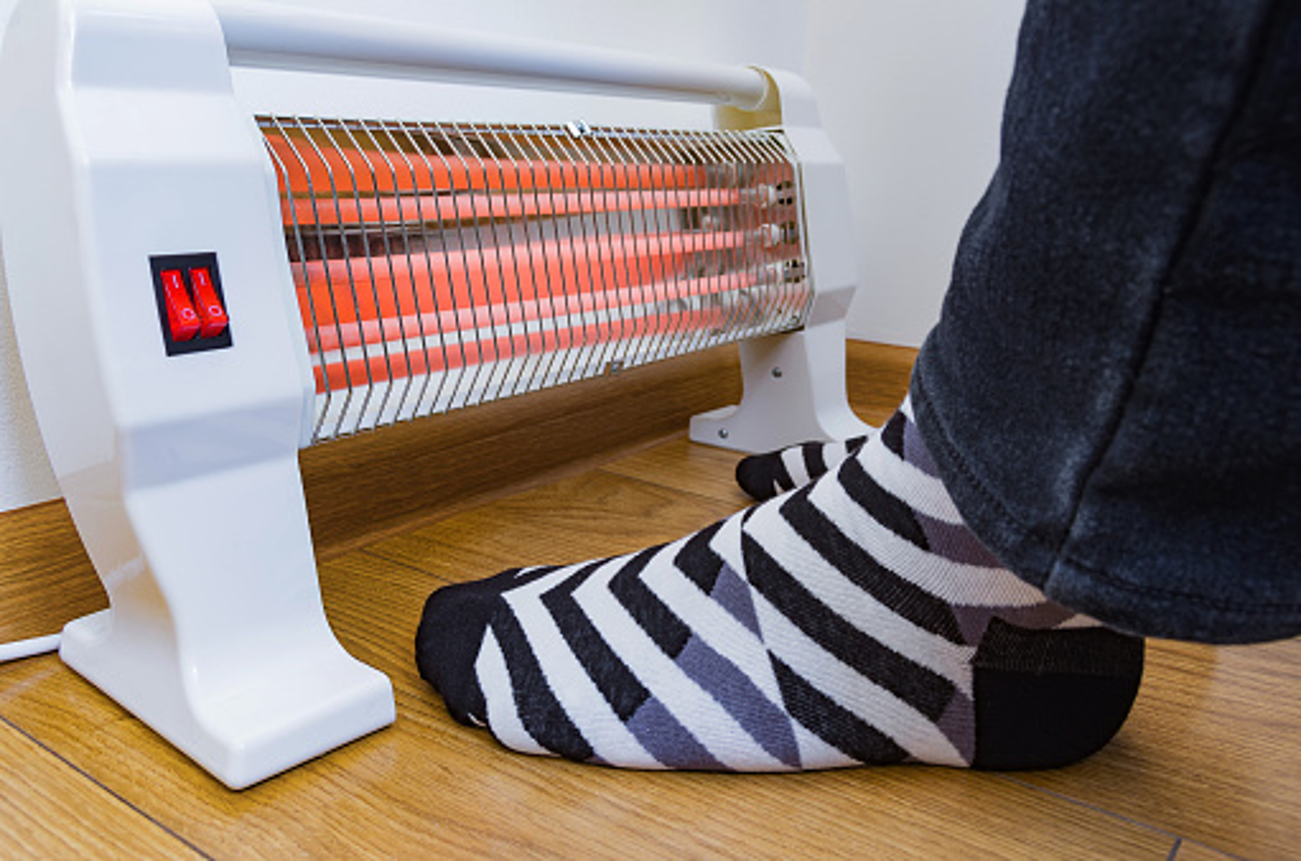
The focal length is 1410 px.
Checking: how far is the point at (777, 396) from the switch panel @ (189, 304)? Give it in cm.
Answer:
47.8 cm.
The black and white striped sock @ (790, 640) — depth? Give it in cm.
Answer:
49.6 cm.
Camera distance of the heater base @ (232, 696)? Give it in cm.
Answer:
51.1 cm.
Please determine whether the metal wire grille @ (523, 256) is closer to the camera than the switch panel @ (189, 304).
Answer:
No.
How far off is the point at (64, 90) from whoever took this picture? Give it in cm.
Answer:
47.3 cm.
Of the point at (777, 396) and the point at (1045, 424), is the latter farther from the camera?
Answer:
No.
